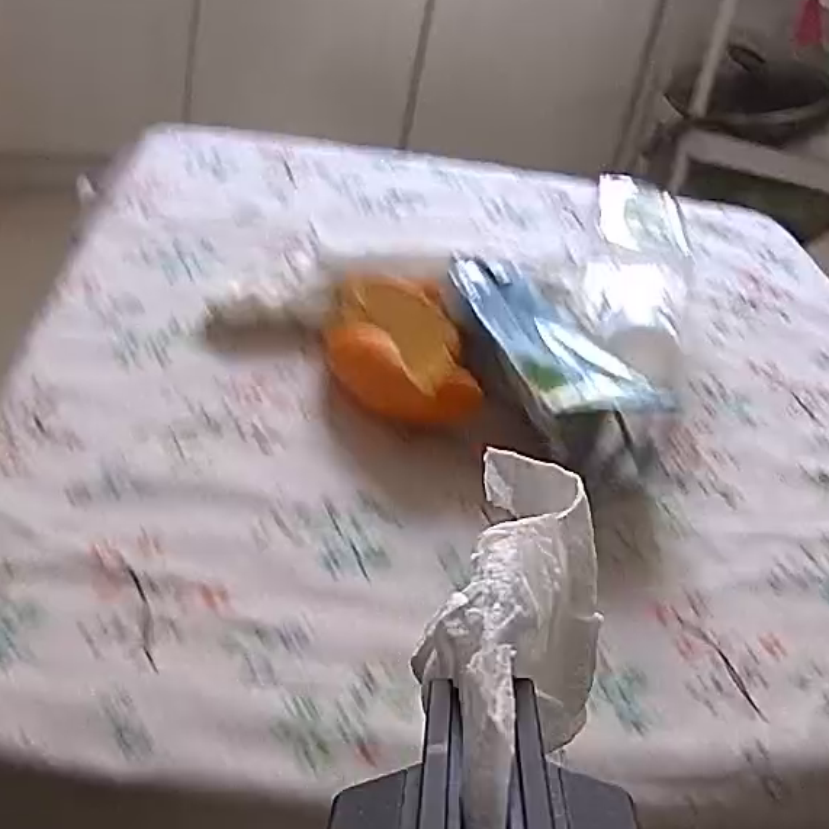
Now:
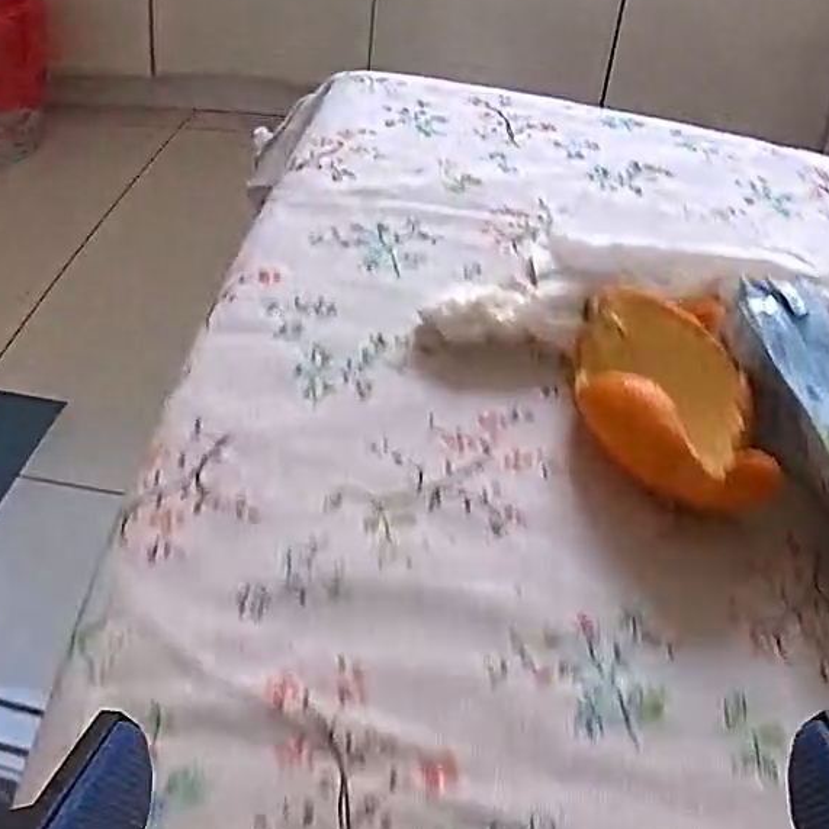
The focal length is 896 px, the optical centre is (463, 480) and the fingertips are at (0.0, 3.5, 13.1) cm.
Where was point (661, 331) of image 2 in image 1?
[394, 305]
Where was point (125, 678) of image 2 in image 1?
out of view
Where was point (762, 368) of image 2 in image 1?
[468, 319]
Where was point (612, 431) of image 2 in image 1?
[350, 373]
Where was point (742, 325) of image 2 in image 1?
[454, 293]
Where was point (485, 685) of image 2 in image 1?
[252, 544]
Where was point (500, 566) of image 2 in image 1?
[265, 470]
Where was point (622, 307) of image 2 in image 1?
[364, 290]
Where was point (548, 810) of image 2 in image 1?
[299, 622]
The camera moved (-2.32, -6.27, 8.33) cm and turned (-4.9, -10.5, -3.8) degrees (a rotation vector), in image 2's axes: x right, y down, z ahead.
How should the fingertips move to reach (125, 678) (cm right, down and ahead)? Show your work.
Match in image 1: out of view, so can't triangulate
Estimated depth ≈ 21.8 cm
Right of the camera ≈ -8.8 cm
Down from the camera ≈ 5.2 cm
Offset = (right, down, depth) - fingertips = (-8.8, 5.2, 21.8) - (0.0, 3.5, 13.1) = (-8.8, 1.7, 8.7) cm
Is that point where the fingertips would close? no
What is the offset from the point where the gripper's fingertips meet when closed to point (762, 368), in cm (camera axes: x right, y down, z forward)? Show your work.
Match in image 1: (468, 319)
Lens distortion: small
With the camera's turn undone = (468, 319) rotated by (4.9, 10.5, 3.8) degrees = (650, 241)
Shift in y = 241 - 368 = -127 px
Pixels from centre = 241 - 480 = -239 px
Depth = (focal length · move down - pixels from centre · move ahead) / shift = (896 · (-6.27) - (-239) · 8.33) / (-127) = (-5617.92 - (-1990.87)) / (-127) = -3627.05 / (-127) = 28.6 cm
Right of the camera ≈ 10.0 cm
Down from the camera ≈ -3.8 cm
Offset = (right, down, depth) - fingertips = (10.0, -3.8, 28.6) - (0.0, 3.5, 13.1) = (10.0, -7.3, 15.5) cm
Is that point where the fingertips would close? no
